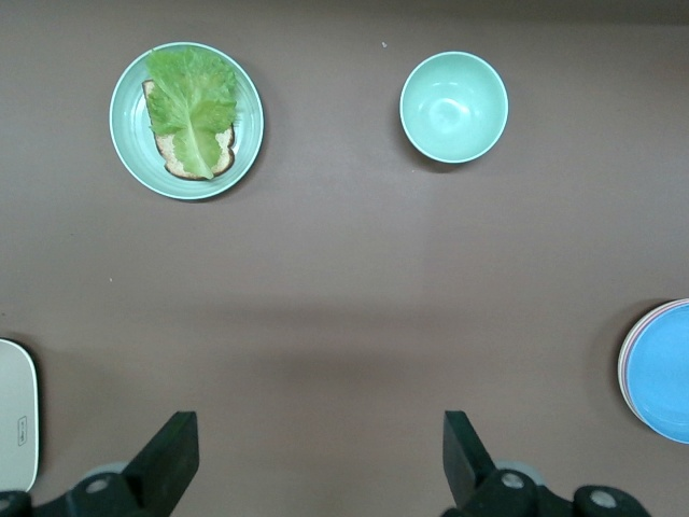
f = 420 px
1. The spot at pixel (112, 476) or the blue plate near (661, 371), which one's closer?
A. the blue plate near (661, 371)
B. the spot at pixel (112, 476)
B.
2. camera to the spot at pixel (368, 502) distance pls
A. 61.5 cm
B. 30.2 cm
A.
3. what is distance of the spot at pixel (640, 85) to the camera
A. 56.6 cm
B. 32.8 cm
A.
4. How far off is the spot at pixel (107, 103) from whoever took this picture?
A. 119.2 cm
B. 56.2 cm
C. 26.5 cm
B.
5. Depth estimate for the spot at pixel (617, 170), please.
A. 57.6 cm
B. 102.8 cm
A.
